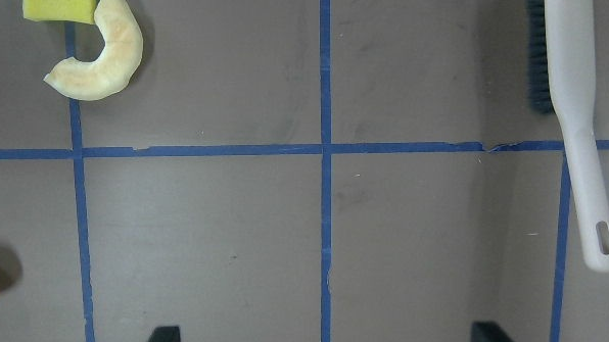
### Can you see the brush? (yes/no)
Yes

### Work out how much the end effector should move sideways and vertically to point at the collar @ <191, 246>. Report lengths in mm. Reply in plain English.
The camera can't see the collar from here.

